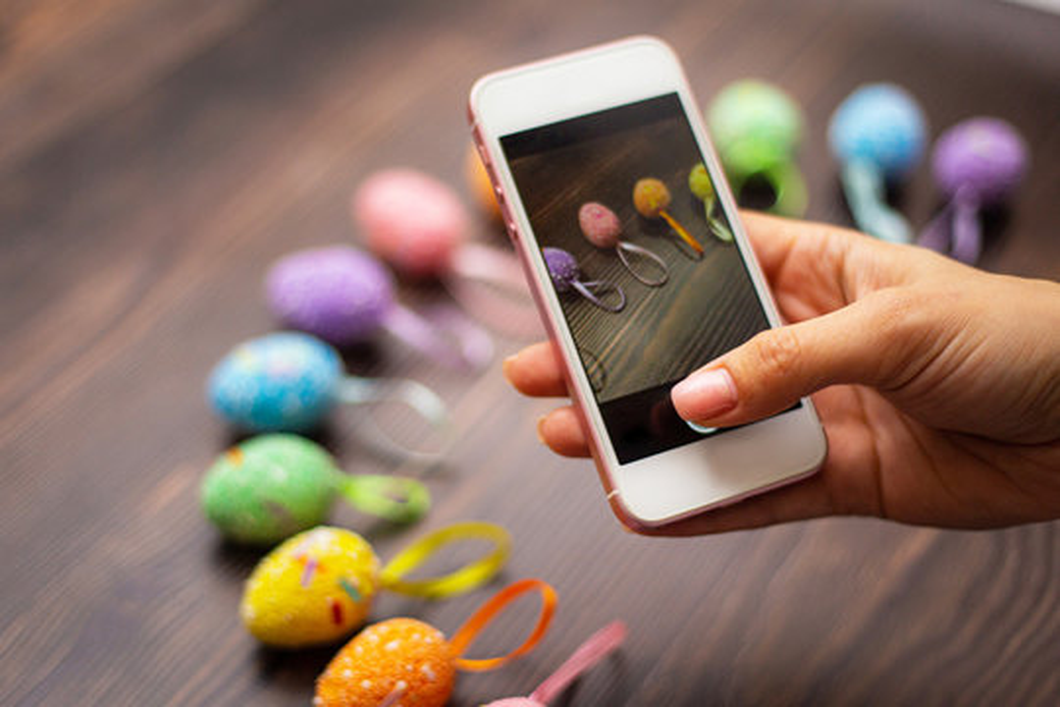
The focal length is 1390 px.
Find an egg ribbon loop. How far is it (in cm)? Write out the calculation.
Location: (456, 576)
Edges: (379, 582), (511, 541)
Span in the image = sqrt((511 - 379)^2 + (582 - 541)^2) = 138 px
Real span: about 3.9 cm
Depth = focal length * real span / span in the image = 1390 * 3.9 / 138 = 39.3 cm
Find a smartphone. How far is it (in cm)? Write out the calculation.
Location: (635, 270)
Edges: (560, 57), (717, 505)
Span in the image = sqrt((717 - 560)^2 + (505 - 57)^2) = 475 px
Real span: about 12.7 cm
Depth = focal length * real span / span in the image = 1390 * 12.7 / 475 = 37.2 cm
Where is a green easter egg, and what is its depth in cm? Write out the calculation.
Location: (269, 488)
Edges: (203, 507), (334, 470)
Span in the image = sqrt((334 - 203)^2 + (507 - 470)^2) = 136 px
Real span: about 3.8 cm
Depth = focal length * real span / span in the image = 1390 * 3.8 / 136 = 38.8 cm
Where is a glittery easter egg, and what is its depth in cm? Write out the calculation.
Location: (311, 590)
Edges: (248, 627), (373, 552)
Span in the image = sqrt((373 - 248)^2 + (627 - 552)^2) = 146 px
Real span: about 3.8 cm
Depth = focal length * real span / span in the image = 1390 * 3.8 / 146 = 36.2 cm
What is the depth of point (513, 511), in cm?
40.4
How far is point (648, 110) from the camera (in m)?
0.382
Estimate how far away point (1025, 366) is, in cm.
34.5
